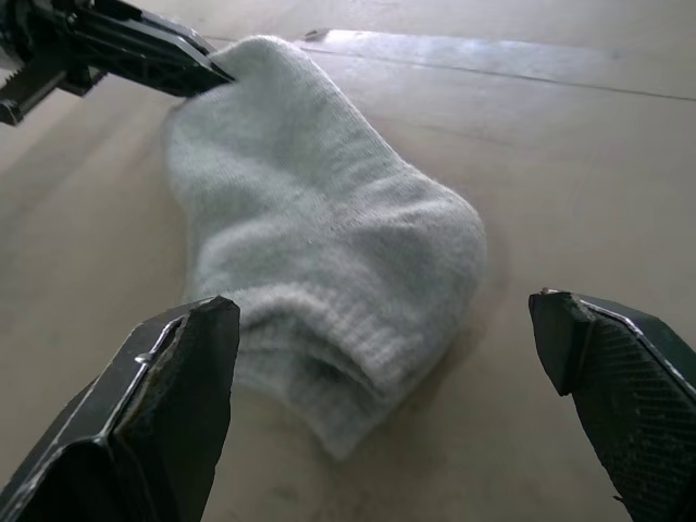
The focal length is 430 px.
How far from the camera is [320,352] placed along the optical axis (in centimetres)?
11.0

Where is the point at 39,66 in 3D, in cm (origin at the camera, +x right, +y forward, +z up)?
(-13.6, 18.6, 8.5)

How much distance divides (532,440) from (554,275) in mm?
44

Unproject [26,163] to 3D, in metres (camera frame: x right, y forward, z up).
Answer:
(-0.198, 0.259, 0.059)

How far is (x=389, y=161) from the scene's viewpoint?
13.8 centimetres

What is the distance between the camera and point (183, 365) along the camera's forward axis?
0.223 feet

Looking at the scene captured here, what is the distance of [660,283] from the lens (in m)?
0.103

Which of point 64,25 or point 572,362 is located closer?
point 572,362

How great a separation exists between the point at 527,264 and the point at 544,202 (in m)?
0.022

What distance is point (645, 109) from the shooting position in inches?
5.29

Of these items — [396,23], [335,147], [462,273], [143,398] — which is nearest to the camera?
[143,398]

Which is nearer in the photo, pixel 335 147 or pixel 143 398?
pixel 143 398

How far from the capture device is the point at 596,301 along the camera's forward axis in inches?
3.29

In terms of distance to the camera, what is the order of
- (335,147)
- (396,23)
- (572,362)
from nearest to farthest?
(572,362)
(335,147)
(396,23)

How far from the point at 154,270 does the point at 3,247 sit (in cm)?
10.6

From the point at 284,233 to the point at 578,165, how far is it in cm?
9.5

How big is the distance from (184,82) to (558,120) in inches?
6.47

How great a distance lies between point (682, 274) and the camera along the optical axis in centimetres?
10.2

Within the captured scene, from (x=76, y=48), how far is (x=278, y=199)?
12.8 cm

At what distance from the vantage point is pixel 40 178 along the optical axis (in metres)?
0.244

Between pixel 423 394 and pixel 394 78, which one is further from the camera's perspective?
pixel 394 78

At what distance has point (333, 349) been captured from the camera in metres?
0.107

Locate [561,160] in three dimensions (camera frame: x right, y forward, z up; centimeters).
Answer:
(6.8, 13.4, 3.1)
